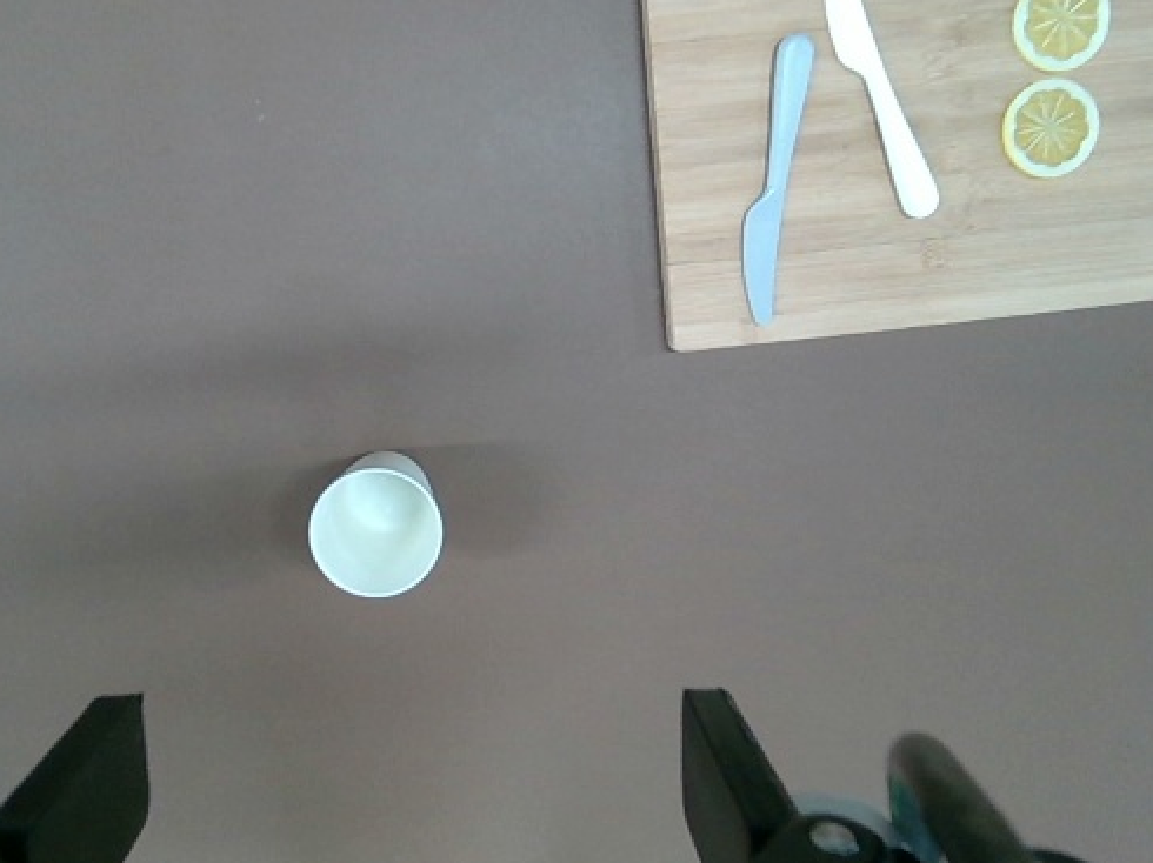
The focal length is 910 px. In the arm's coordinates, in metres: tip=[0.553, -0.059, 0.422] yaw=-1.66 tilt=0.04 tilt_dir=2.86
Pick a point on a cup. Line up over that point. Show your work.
Cup: at (377, 523)
Going straight down, the gripper lands at: (455, 365)
Offset right in the picture: about -0.051 m
Offset up in the picture: about -0.099 m
Picture right, in the arm's axes = (cos(yaw), sin(yaw)) = (cos(-1.66), sin(-1.66)) = (-0.089, -0.996)
Picture up, in the arm's axes = (-sin(yaw), cos(yaw)) = (0.996, -0.089)
Move = offset right * picture right + offset up * picture up = -0.051 * (-0.089, -0.996) + (-0.099) * (0.996, -0.089) = (-0.094, 0.060) m
Goal = tip + move = (0.553, -0.059) + (-0.094, 0.060) = (0.459, 0.001) m
Distance to move = sqrt((-0.094)^2 + 0.060^2) = 0.112 m
Lined up already (within 0.02 m)? 0.112 >= 0.02, so no
